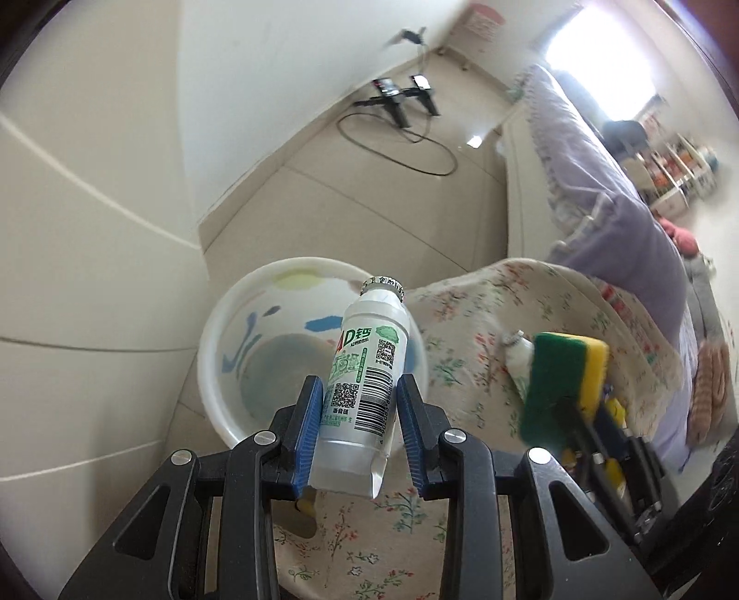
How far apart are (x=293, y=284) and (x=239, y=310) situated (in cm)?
6.0

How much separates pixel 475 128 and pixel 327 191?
108.2 centimetres

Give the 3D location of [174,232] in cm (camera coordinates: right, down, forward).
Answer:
(-18.0, -7.6, 22.4)

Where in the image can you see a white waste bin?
(221, 341)

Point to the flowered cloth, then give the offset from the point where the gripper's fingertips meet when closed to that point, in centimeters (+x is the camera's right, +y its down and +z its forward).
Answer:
[466, 323], offset (11.0, -2.2, 15.0)

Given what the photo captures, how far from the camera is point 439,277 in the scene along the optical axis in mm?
728

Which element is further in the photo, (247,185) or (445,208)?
(445,208)

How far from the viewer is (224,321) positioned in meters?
0.216

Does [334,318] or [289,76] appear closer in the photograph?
[334,318]

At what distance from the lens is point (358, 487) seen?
0.308 ft

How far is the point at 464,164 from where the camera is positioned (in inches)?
38.83

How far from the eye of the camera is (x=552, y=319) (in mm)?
322

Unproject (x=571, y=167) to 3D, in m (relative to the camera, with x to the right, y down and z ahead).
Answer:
(0.490, -0.335, 0.460)

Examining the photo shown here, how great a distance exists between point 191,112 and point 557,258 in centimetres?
56.5

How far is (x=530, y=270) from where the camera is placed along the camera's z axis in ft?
1.020

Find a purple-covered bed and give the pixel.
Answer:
[619, 203]

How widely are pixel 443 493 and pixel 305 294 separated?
0.251m

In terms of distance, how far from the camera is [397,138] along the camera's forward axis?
2.899ft

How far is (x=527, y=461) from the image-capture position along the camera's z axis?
0.062 m

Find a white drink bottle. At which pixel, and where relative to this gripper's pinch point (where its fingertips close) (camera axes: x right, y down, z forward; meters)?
(365, 376), offset (0.002, -0.008, -0.017)

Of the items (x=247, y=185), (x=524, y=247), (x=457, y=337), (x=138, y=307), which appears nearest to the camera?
(x=138, y=307)
